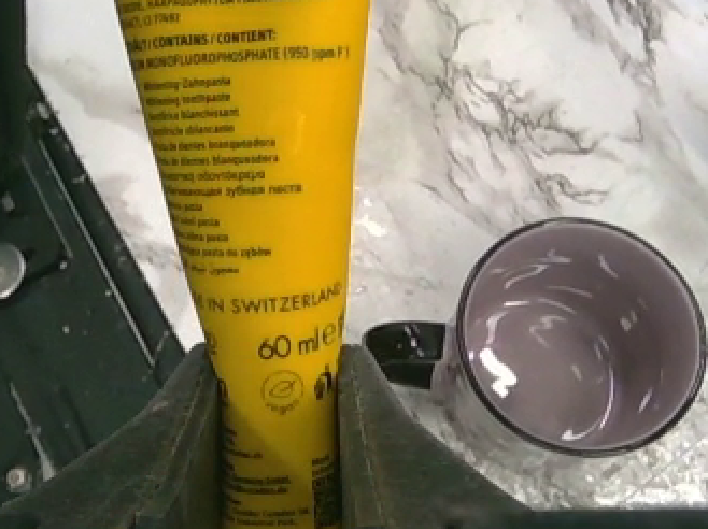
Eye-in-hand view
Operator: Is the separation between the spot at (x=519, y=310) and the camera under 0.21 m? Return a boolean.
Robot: false
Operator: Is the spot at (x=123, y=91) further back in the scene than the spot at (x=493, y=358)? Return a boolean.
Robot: true
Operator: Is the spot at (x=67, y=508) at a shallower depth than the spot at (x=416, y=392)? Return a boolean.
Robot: true
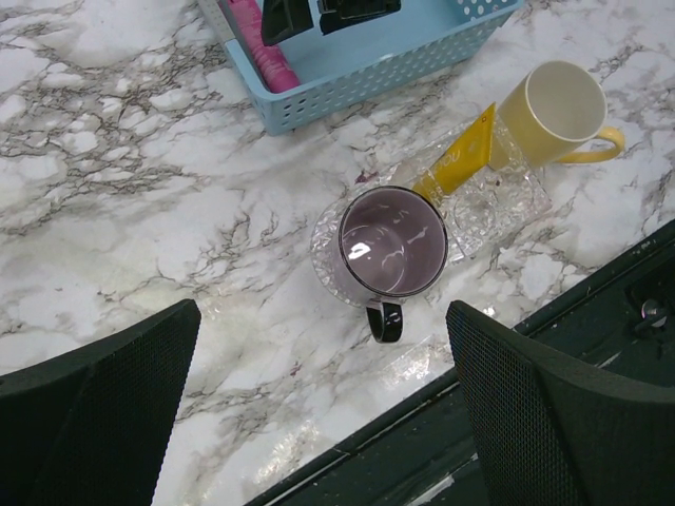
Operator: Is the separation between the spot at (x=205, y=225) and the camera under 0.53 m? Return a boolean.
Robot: true
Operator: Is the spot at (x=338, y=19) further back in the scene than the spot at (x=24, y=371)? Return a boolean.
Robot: true
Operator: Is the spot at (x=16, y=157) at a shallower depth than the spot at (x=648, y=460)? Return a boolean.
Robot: false
